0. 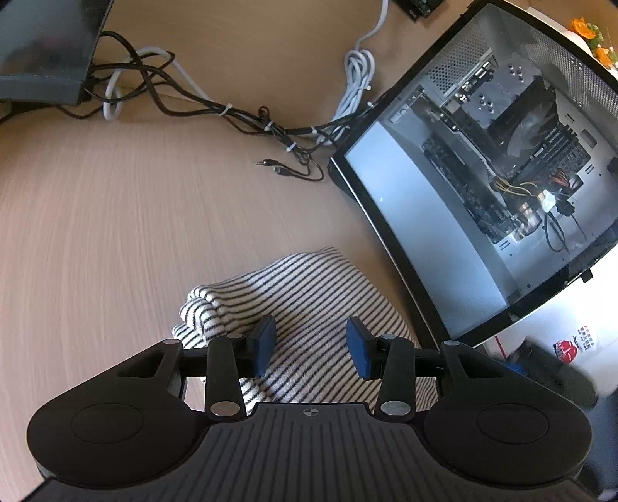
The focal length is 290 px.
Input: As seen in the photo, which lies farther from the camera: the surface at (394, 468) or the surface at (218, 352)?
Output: the surface at (218, 352)
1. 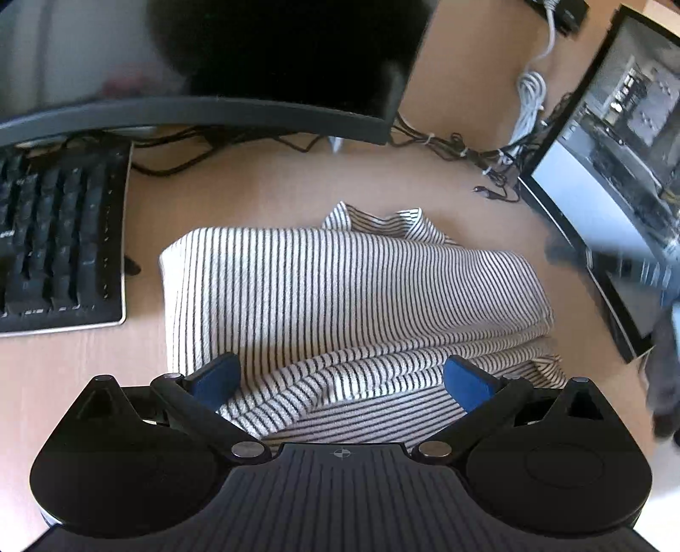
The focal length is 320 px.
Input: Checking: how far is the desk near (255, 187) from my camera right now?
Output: about 263 millimeters
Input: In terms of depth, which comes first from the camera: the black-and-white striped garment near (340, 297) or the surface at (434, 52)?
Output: the black-and-white striped garment near (340, 297)
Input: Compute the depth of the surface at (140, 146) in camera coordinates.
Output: about 251 millimeters
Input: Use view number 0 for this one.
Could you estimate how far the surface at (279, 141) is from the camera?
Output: about 430 millimeters
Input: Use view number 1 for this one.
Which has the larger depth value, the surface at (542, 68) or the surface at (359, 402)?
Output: the surface at (542, 68)
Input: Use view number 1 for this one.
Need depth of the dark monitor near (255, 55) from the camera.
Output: about 132 millimeters
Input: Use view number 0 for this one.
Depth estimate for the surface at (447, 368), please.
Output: about 76 millimeters
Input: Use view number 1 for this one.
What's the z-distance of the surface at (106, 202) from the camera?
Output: about 156 millimeters
